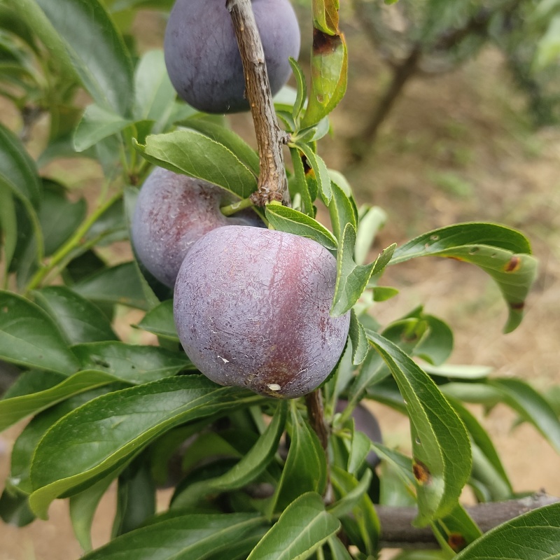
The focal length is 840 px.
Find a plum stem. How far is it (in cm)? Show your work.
Position in the image: (236, 206)
Endpoints: (221, 212), (252, 201)
Size in the image = √((252 − 221)² + (212 − 201)²) = 33 px
Actual size ≈ 1.0 cm
Distance = focal length × actual size ÷ size in the image = 840 × 1.0 ÷ 33 = 25.5 cm
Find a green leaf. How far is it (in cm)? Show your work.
Position in the image: (120, 430)
Endpoints: (32, 474), (242, 390)
Size in the image = √((242 − 32)² + (474 − 390)²) = 226 px
Actual size ≈ 7.0 cm
Distance = focal length × actual size ÷ size in the image = 840 × 7.0 ÷ 226 = 26.0 cm
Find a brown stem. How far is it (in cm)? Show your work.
Position in the image: (317, 416)
Endpoints: (311, 392), (325, 450)
Size in the image = √((325 − 311)² + (450 − 392)²) = 60 px
Actual size ≈ 2.1 cm
Distance = focal length × actual size ÷ size in the image = 840 × 2.1 ÷ 60 = 29.4 cm
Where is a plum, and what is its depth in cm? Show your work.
Position in the image: (259, 311)
Endpoints: (194, 243), (326, 376)
Size in the image = √((326 − 194)² + (376 − 243)²) = 187 px
Actual size ≈ 5.2 cm
Distance = focal length × actual size ÷ size in the image = 840 × 5.2 ÷ 187 = 23.4 cm
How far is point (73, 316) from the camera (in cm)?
32.8
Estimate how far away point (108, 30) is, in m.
0.31
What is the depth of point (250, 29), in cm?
25.0
